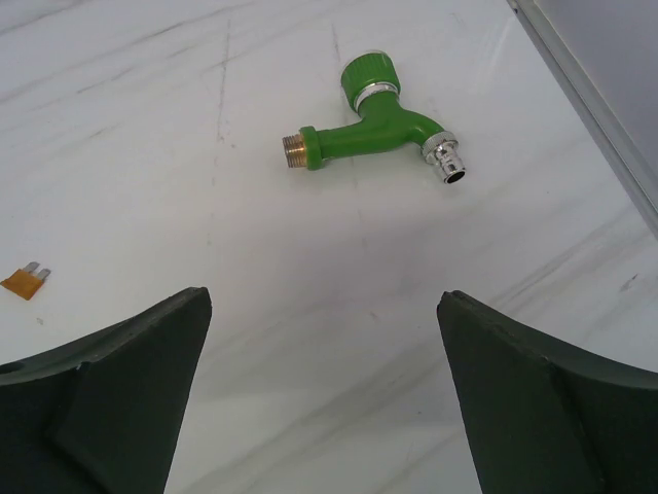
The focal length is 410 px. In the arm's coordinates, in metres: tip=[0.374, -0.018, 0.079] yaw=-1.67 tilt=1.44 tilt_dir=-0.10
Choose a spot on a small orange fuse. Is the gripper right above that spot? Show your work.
Small orange fuse: pixel (24, 282)
Spot straight below the gripper: (321, 355)
Error right in the picture ≈ -0.168 m
Error up in the picture ≈ 0.040 m
Picture right, in the arm's axes = (cos(yaw), sin(yaw)) = (cos(-1.67), sin(-1.67)) = (-0.099, -0.995)
Picture up, in the arm's axes = (-sin(yaw), cos(yaw)) = (0.995, -0.099)
Move = error right × picture right + error up × picture up = -0.168 × (-0.099, -0.995) + 0.040 × (0.995, -0.099) = (0.056, 0.163) m
Target = tip + move = (0.374, -0.018) + (0.056, 0.163) = (0.430, 0.145) m
Distance to move = √(0.056² + 0.163²) = 0.172 m
Lined up (within 0.02 m)? 0.172 ≥ 0.02, so no
